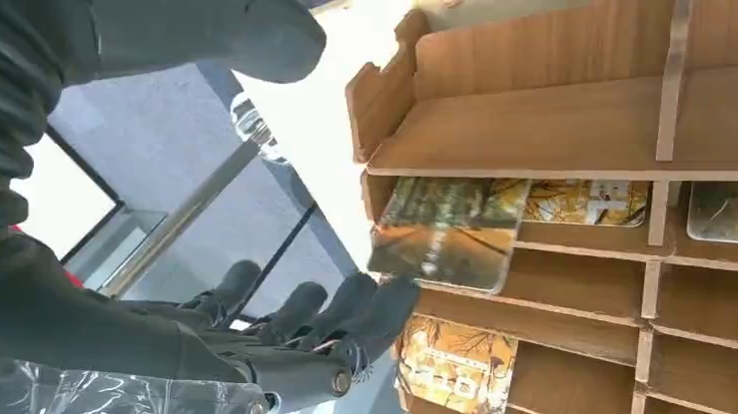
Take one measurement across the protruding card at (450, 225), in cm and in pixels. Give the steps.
Physical span ~ 5.1 cm
Opposite edges: (382, 214), (515, 237)
Span in the image = sqrt((515 - 382)**2 + (237 - 214)**2) = 135 px
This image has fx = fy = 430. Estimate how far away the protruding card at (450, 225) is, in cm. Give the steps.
Depth = focal length * physical span / span in the image = 430 * 5.1 / 135 = 16.2 cm
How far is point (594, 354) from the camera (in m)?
0.162
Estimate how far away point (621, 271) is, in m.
0.153
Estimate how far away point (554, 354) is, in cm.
19.1
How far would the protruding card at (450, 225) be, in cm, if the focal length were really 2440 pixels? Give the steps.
Depth = focal length * physical span / span in the image = 2440 * 5.1 / 135 = 92.2 cm
